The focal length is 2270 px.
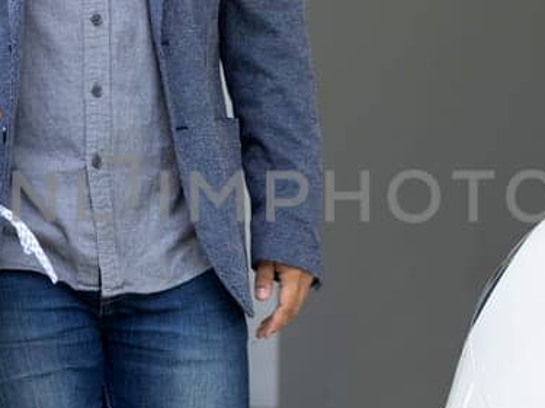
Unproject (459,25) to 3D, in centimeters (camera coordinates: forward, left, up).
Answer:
(572, -47, 45)

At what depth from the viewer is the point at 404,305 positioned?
223 inches

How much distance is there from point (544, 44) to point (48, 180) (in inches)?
110

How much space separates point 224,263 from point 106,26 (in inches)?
15.4

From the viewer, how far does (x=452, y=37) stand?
18.7 ft

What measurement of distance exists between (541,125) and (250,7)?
2.47 metres

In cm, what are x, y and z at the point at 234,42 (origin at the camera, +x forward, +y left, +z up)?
(357, 6, 25)

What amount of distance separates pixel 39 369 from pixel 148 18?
1.79ft

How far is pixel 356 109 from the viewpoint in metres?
5.55

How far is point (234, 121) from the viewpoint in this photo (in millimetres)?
3497

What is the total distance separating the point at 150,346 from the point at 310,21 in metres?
2.20

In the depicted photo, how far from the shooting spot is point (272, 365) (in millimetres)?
5471

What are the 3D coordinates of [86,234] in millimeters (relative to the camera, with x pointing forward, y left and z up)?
(3268, 268, -44)

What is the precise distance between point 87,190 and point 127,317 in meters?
0.21

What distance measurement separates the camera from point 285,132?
3519 mm

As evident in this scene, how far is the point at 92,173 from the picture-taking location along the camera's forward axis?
330cm

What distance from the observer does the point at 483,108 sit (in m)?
5.77

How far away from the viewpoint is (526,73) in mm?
5860
